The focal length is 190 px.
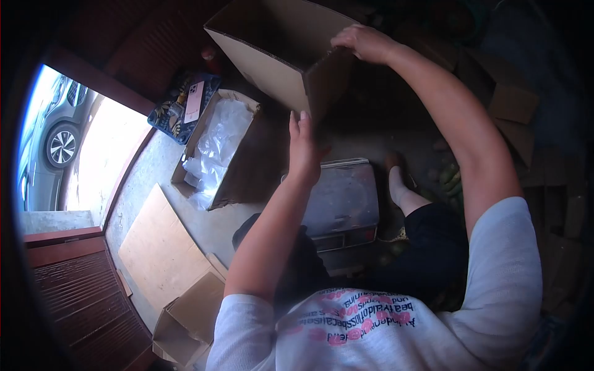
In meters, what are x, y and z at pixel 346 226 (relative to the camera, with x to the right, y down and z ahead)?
(0.125, 0.144, 0.643)

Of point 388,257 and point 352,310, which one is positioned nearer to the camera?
point 352,310

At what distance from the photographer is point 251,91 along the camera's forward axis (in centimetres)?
77.8

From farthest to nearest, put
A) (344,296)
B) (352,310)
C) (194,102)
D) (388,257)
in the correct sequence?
(388,257)
(194,102)
(344,296)
(352,310)

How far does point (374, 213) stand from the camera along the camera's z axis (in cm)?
64.2

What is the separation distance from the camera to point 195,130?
0.502 m

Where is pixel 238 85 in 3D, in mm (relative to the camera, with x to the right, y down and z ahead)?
(-335, -456, 747)

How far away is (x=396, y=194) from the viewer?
25.37 inches

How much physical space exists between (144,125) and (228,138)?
770 millimetres

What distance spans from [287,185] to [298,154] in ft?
0.166

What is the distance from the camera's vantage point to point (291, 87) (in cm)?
52.2

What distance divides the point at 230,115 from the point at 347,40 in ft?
1.384

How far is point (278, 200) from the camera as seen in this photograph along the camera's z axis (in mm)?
283

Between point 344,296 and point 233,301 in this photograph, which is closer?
point 233,301

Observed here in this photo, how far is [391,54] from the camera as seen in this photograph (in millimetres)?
229

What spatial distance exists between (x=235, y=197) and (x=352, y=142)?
1.665 feet

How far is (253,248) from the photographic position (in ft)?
0.861

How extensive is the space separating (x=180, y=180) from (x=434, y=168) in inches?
38.57

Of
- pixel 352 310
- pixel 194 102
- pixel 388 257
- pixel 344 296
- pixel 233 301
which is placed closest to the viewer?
pixel 233 301

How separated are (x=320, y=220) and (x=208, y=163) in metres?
0.414

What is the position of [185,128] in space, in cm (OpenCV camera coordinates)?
(-44.8, -20.0, 54.9)

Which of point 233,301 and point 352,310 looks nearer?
point 233,301

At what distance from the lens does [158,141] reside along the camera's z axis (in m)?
0.745
